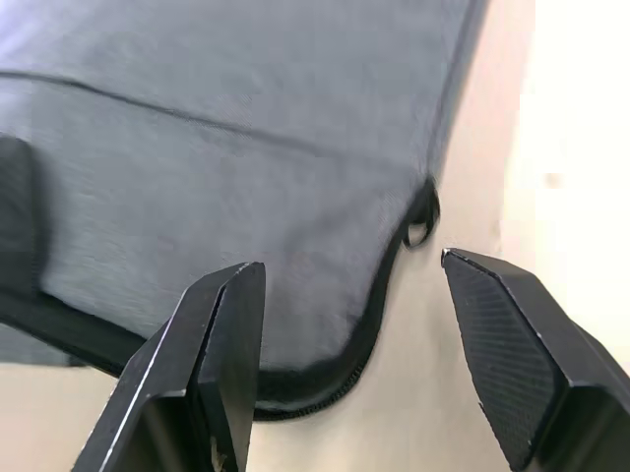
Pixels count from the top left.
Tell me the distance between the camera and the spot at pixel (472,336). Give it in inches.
~3.4 inches
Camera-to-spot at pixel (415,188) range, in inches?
~5.8 inches
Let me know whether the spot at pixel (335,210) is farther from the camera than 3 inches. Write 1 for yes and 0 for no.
1
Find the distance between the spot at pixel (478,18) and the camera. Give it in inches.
~7.5 inches
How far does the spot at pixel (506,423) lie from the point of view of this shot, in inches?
~2.8 inches
